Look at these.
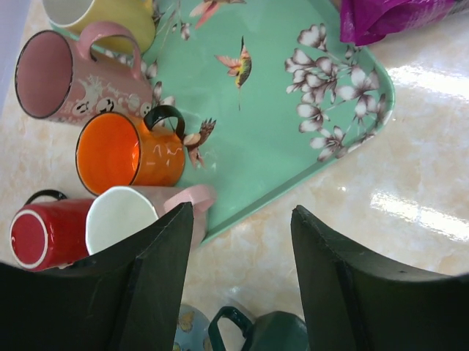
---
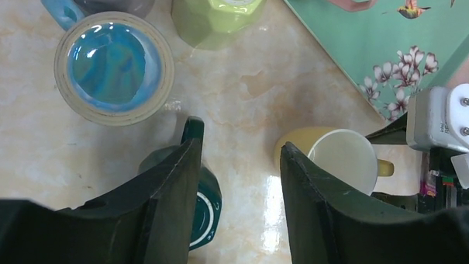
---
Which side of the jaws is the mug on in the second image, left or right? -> Right.
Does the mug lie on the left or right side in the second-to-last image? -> Left.
